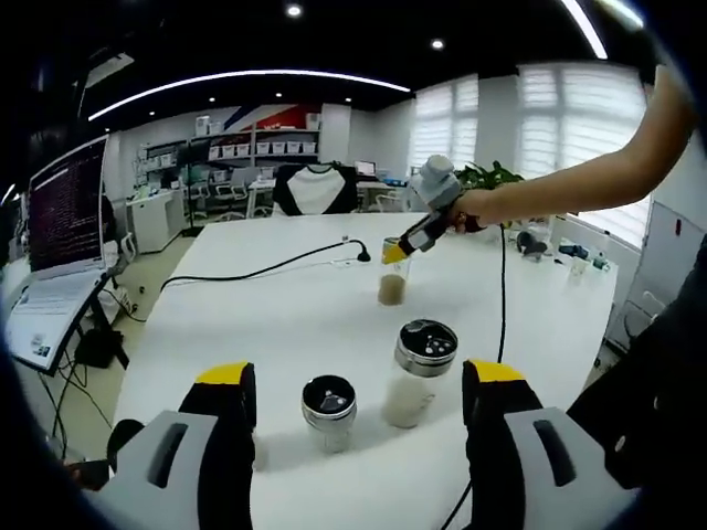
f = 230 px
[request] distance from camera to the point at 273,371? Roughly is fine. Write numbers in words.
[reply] twenty-seven centimetres
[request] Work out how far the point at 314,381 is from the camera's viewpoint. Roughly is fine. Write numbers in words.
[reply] seventeen centimetres
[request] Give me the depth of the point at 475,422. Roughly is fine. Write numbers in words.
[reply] six centimetres
